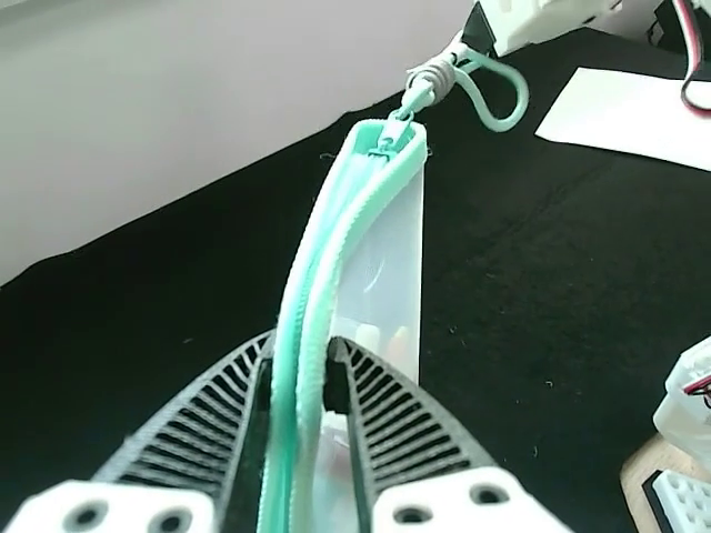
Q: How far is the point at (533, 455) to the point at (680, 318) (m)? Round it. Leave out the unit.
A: 0.16
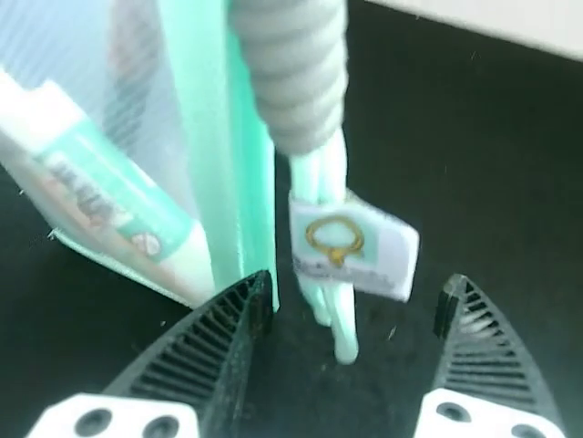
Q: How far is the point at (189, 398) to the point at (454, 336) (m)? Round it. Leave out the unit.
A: 0.06
